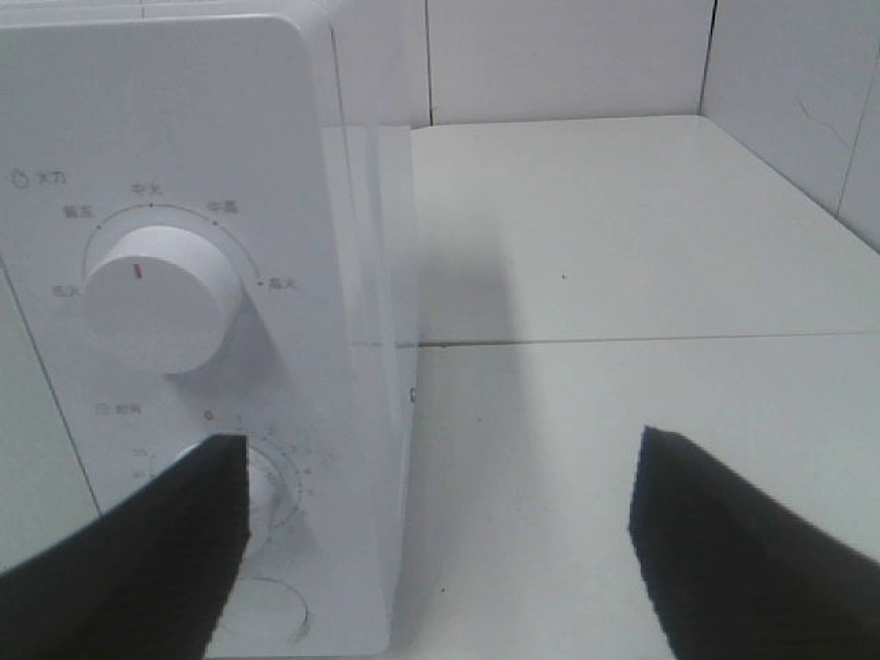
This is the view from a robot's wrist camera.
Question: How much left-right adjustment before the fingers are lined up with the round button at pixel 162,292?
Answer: 0.07 meters left

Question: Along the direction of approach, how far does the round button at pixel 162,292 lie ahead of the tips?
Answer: about 0.07 meters

